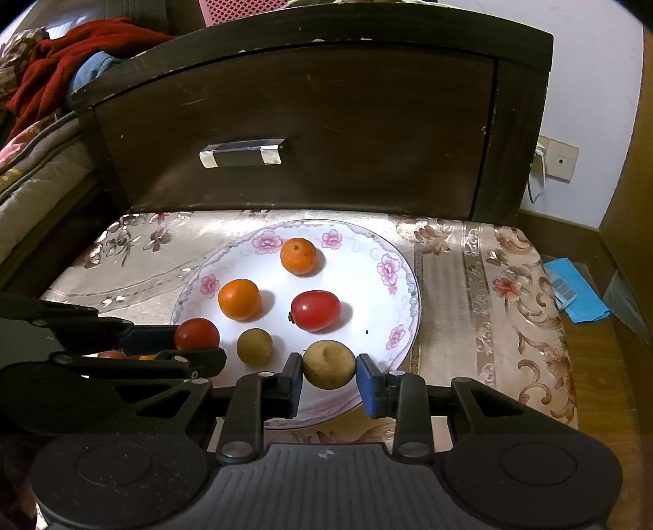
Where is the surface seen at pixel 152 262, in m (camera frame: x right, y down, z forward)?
(-0.201, -0.028, 0.304)

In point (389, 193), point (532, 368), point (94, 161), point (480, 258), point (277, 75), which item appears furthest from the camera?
point (94, 161)

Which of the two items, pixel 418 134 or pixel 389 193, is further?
pixel 389 193

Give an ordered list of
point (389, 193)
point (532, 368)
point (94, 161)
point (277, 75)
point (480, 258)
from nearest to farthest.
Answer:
1. point (532, 368)
2. point (277, 75)
3. point (480, 258)
4. point (389, 193)
5. point (94, 161)

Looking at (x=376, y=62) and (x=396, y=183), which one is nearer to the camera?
(x=376, y=62)

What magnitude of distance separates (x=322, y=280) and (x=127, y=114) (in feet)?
1.010

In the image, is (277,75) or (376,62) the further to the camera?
(277,75)

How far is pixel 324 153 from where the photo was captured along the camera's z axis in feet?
0.850

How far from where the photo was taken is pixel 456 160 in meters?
0.231

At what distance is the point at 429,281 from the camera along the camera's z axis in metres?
0.243

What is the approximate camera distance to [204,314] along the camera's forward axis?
22.8 cm

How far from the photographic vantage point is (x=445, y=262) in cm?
25.6

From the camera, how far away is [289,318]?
0.694 feet

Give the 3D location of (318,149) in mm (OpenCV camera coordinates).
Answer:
(-9, -127, 258)

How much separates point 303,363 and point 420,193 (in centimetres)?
20.5

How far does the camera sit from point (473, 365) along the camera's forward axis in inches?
7.39

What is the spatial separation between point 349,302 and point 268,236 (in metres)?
0.097

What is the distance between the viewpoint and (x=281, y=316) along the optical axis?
232 mm

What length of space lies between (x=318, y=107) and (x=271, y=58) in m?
0.062

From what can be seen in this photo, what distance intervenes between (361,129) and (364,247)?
105 millimetres

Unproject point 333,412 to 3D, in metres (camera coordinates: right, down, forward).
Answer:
(0.002, 0.062, 0.142)

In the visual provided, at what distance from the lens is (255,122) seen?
0.248 meters

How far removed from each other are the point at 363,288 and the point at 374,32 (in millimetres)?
206
